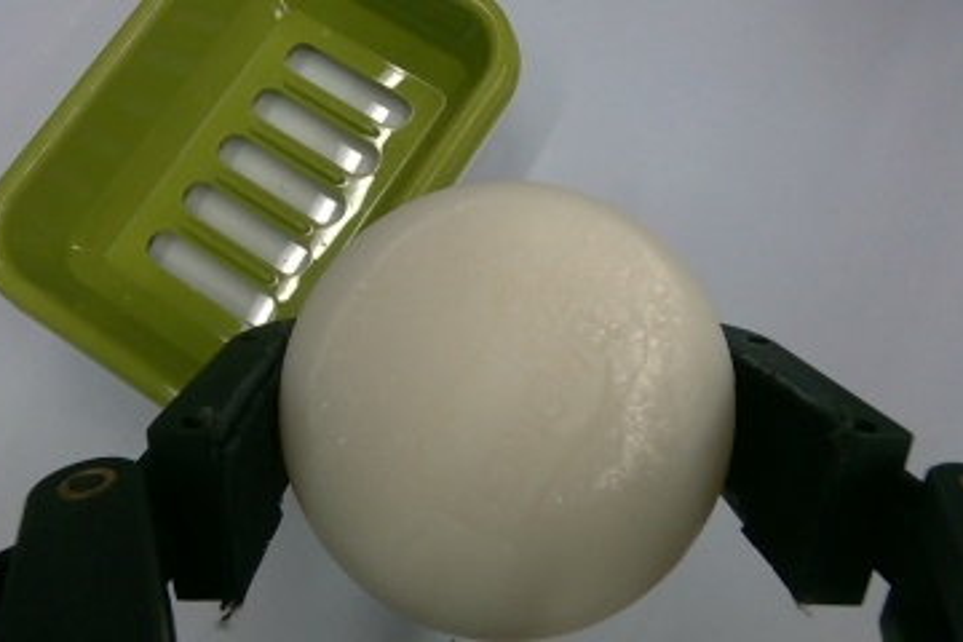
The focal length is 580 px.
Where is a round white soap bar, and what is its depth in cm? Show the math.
Location: (509, 407)
Edges: (282, 411), (731, 411)
Apparent size = 731 - 282 = 449 px
True size ~ 6.1 cm
Depth = focal length * true size / apparent size = 580 * 6.1 / 449 = 7.9 cm
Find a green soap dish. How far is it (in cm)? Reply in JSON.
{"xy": [260, 119], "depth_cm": 17.2}
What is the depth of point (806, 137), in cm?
18.4
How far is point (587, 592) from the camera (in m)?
0.072
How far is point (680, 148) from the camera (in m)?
0.183
